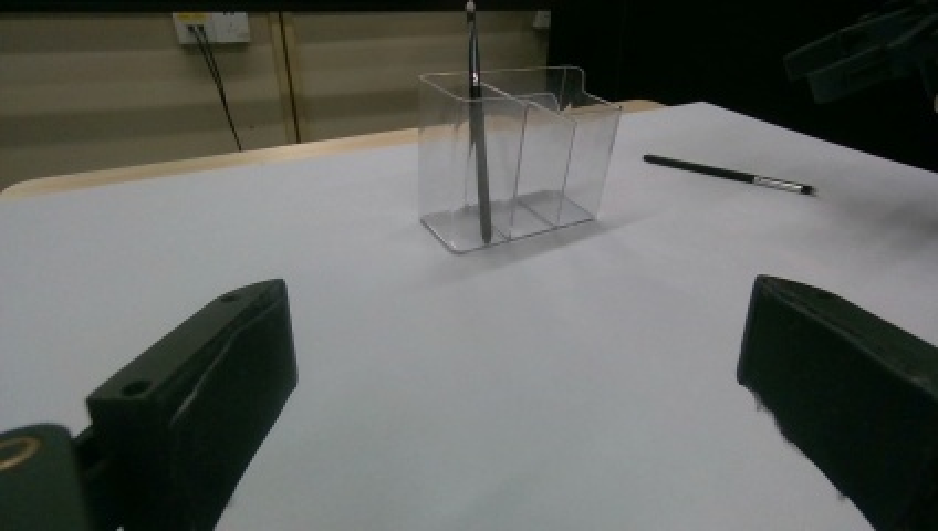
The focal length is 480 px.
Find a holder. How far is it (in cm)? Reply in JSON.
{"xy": [520, 155], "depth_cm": 28.8}
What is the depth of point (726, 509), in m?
0.18
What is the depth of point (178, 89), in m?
1.24
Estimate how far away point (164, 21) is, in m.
1.15
